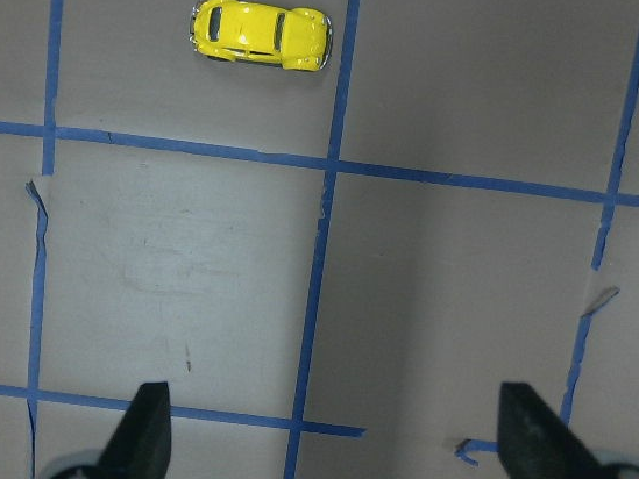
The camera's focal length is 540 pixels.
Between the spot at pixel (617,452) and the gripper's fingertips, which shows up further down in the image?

the spot at pixel (617,452)

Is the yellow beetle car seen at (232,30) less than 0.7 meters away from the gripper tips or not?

yes

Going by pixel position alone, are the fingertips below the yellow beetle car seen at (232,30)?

yes

